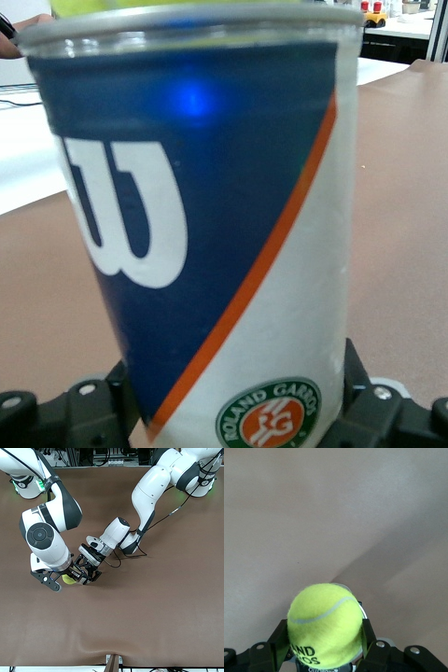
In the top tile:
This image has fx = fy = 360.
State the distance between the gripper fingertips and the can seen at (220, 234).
roughly 11.1 cm
